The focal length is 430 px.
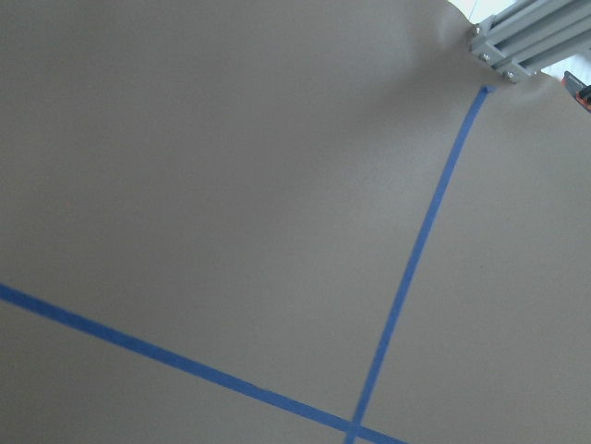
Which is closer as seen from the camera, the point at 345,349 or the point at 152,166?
the point at 152,166

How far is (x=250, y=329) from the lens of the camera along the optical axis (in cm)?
35.7

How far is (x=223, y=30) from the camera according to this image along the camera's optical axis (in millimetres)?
359

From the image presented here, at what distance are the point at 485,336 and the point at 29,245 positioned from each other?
16.10 inches

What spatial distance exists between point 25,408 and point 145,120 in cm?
22.9

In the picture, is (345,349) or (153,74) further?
(345,349)

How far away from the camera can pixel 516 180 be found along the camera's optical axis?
44.2 cm

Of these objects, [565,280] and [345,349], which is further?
[565,280]

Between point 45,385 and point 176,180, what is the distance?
17.8 centimetres

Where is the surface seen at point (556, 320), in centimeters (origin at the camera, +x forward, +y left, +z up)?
(45.1, -27.4, -10.1)

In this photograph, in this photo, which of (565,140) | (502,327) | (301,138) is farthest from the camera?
(565,140)

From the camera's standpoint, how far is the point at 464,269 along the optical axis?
1.380ft

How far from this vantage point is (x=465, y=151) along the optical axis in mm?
425

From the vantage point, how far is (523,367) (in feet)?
1.432

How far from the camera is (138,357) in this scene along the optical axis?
1.086 ft

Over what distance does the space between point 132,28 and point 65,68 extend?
0.060 metres

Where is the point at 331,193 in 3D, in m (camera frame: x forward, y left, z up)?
(0.383, -0.032, 0.027)

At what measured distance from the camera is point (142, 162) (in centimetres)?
33.7

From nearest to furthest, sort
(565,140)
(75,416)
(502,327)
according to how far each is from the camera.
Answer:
1. (75,416)
2. (502,327)
3. (565,140)

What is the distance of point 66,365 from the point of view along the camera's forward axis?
0.316 m

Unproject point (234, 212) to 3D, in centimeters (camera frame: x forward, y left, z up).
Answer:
(35.7, 5.1, 1.0)

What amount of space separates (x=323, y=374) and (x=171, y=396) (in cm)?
12.8

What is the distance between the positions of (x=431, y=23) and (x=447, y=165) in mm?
138
